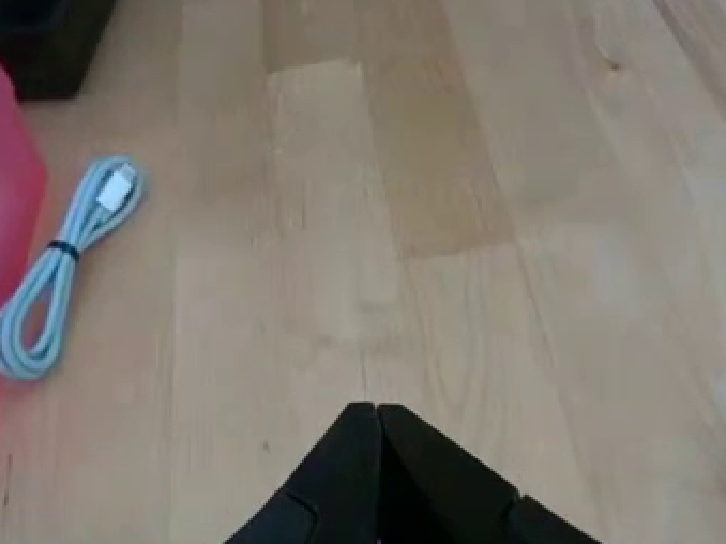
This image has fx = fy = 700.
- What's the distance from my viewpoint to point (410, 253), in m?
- around 0.285 m
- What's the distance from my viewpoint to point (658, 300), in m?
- around 0.261 m
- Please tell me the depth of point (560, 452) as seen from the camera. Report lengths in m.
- around 0.232 m
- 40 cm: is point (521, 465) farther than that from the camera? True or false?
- false
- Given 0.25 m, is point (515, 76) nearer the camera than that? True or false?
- false
